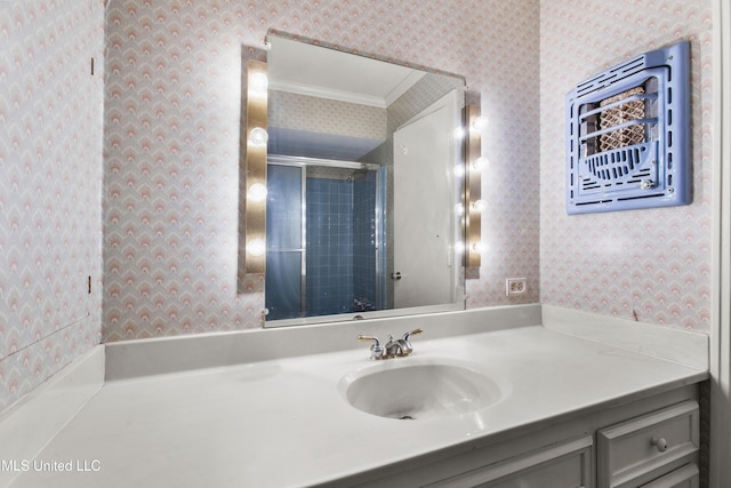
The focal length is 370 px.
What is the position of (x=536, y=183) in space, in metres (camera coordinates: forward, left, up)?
(1.71, -0.80, 0.28)

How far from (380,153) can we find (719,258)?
43.6 inches

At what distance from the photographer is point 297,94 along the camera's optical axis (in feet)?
4.18

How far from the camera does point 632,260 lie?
4.40 feet

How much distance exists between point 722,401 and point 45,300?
179 centimetres

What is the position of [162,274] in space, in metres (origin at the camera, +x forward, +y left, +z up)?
(1.10, 0.61, -0.09)

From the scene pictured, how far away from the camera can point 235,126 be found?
1.19 m

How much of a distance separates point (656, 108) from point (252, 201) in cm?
137

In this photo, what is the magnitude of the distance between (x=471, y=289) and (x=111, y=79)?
4.76 feet

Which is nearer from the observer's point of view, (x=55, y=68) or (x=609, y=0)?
(x=55, y=68)

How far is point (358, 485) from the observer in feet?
2.09

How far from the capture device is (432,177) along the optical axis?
4.99ft

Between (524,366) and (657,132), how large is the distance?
0.89m

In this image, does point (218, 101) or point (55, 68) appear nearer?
point (55, 68)

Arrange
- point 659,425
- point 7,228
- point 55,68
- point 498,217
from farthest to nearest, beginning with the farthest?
1. point 498,217
2. point 659,425
3. point 55,68
4. point 7,228

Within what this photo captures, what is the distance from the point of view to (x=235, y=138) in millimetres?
1188

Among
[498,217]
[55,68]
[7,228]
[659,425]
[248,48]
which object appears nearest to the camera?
[7,228]

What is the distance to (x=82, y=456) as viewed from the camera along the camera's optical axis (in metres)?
0.67

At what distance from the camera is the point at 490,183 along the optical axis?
5.29 ft

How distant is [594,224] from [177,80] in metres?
1.59

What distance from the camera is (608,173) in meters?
1.36

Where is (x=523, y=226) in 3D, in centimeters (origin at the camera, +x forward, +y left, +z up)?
(168, -73, 8)

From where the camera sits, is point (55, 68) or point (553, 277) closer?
point (55, 68)
